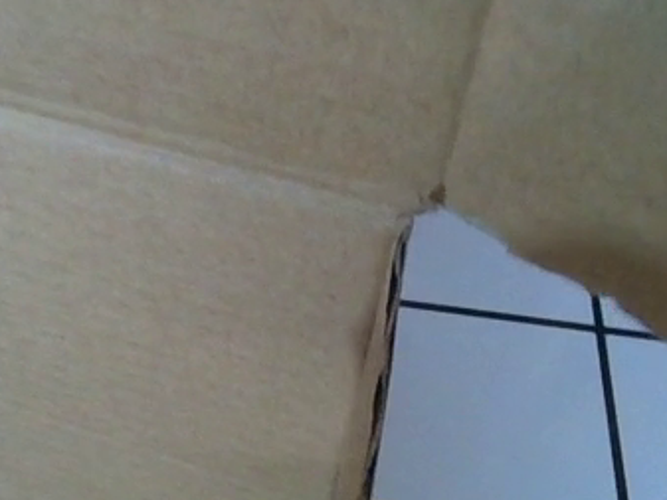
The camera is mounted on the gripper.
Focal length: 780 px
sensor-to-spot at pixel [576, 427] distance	29.1 cm
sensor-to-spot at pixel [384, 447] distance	27.9 cm
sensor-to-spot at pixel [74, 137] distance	7.8 cm
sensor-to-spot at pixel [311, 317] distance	8.6 cm
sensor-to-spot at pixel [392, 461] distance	27.6 cm
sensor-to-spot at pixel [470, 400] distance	29.5 cm
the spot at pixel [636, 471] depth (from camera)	28.1 cm
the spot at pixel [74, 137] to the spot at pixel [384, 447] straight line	22.2 cm
